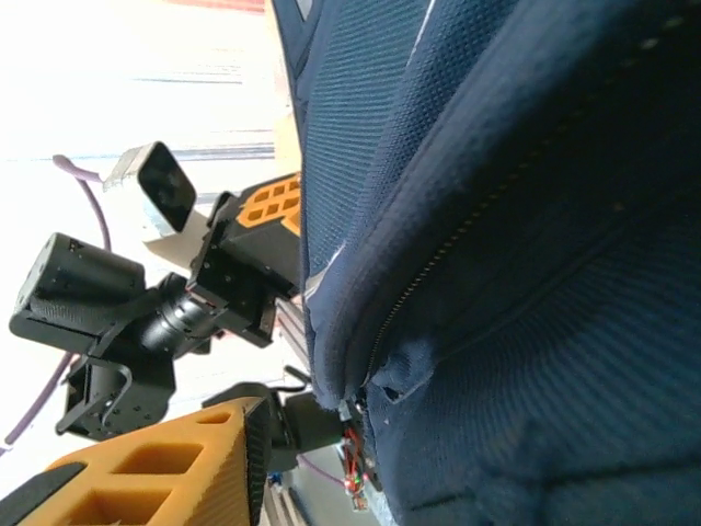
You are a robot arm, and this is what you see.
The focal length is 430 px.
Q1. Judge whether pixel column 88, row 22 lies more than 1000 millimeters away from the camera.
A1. no

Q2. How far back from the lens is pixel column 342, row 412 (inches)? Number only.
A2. 18.4

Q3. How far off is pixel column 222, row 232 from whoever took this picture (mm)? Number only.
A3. 263

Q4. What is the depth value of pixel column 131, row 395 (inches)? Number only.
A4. 12.3

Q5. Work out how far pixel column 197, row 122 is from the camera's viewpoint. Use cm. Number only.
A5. 66.0

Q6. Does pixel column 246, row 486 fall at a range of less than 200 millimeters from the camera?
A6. yes

